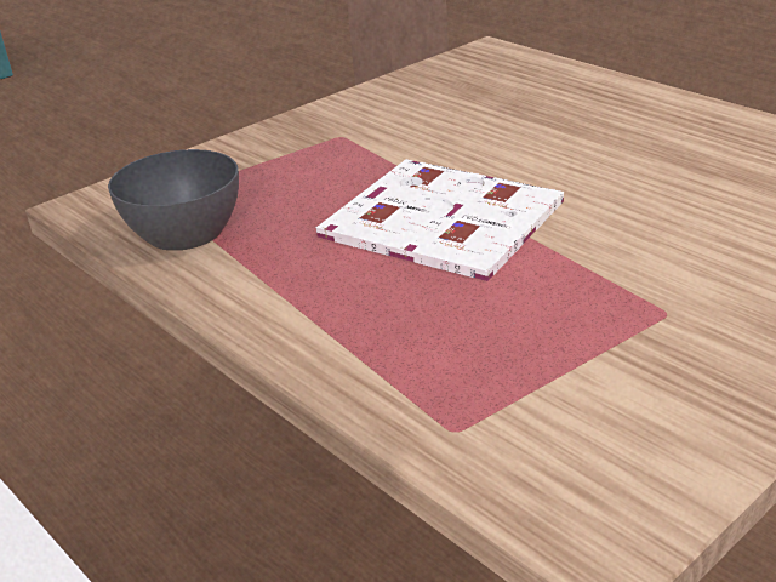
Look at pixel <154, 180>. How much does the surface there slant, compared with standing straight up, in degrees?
around 17°
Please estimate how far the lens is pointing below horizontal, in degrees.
around 33°
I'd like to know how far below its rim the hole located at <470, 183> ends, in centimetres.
around 0.6cm
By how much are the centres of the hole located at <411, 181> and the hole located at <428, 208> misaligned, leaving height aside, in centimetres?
around 5.9cm
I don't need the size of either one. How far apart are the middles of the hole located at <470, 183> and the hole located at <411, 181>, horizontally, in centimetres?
around 5.9cm
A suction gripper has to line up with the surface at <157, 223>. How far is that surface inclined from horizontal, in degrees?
around 76°
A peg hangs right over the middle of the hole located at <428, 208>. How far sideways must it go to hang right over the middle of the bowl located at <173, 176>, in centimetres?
around 23.0cm
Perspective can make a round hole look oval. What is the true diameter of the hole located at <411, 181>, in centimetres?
around 2.3cm
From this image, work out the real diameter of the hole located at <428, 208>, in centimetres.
around 4.8cm
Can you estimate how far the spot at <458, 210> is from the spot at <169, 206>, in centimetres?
around 26.0cm
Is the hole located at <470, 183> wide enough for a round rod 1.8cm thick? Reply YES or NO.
YES
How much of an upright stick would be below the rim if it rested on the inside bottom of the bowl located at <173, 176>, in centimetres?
around 5.4cm
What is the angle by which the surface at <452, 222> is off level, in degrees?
around 2°
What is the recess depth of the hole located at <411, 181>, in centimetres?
around 0.9cm
